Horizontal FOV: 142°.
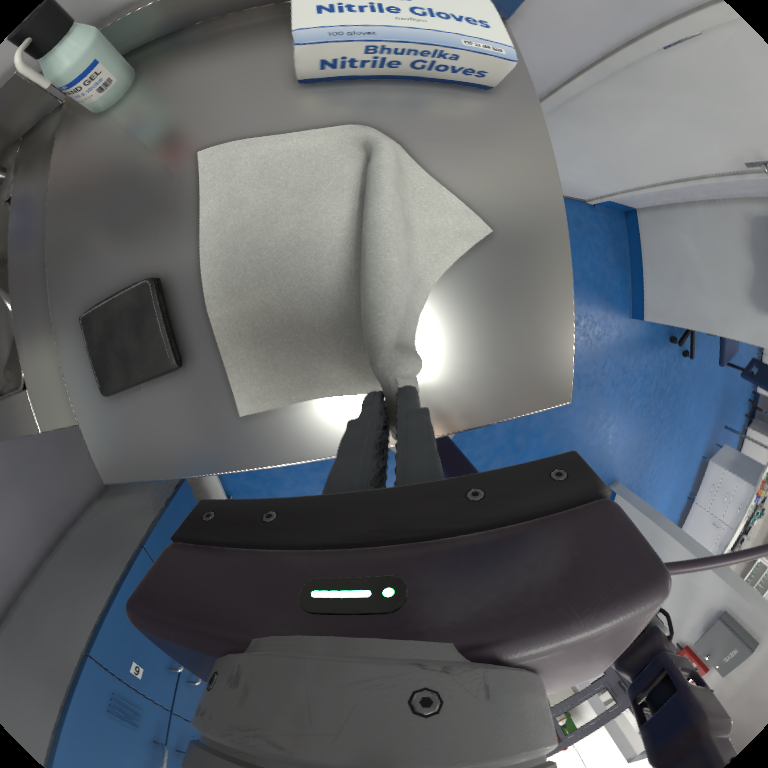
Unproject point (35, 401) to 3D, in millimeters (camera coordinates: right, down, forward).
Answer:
(-491, 25, 233)

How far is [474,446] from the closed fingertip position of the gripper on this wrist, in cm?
132.3

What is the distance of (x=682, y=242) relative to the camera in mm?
903

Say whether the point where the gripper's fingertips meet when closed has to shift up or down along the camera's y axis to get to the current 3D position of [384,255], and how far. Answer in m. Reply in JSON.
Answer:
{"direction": "up", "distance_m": 0.100}

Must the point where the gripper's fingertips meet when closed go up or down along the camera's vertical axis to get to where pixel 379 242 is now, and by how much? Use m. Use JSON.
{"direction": "up", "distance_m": 0.111}

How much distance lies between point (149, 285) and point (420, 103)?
31.5 centimetres

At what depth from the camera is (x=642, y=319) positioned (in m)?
1.312

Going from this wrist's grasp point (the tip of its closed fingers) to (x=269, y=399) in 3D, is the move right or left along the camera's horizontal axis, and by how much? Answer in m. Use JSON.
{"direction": "left", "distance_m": 0.112}

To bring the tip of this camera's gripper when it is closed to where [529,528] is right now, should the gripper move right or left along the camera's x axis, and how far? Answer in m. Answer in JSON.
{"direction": "right", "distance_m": 0.022}

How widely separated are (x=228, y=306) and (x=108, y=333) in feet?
0.442

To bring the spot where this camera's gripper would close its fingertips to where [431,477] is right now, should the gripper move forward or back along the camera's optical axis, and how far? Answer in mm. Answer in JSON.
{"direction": "back", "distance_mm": 94}

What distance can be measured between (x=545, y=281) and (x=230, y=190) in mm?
330

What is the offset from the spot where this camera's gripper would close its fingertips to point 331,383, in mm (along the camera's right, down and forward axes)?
(-54, -14, 95)

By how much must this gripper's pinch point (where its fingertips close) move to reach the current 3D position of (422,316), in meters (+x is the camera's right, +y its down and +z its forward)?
(0.030, -0.077, 0.098)

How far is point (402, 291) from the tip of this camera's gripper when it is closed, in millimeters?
76

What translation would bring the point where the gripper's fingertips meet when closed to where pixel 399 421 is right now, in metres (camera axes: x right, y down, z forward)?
(0.001, 0.003, -0.049)

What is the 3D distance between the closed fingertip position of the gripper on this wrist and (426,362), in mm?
121

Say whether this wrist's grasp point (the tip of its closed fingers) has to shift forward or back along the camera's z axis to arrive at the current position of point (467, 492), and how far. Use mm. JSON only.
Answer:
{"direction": "back", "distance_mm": 120}

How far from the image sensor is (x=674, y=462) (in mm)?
1964

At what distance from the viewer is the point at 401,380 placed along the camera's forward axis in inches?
9.72
